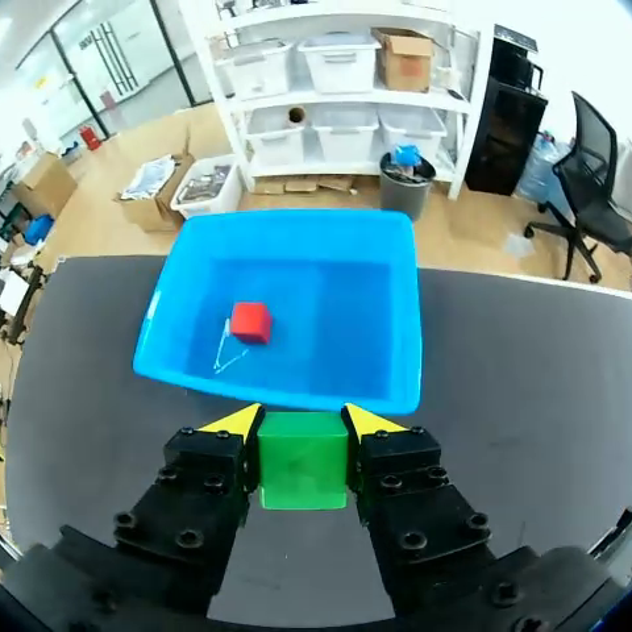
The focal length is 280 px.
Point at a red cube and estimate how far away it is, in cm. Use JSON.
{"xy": [249, 316], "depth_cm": 24.5}
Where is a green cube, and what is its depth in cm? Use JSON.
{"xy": [302, 444], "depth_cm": 8.8}
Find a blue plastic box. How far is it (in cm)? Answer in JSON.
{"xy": [335, 273], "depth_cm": 28.8}
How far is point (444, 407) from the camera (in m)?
0.22
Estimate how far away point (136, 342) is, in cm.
28.4
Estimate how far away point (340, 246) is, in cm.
27.5
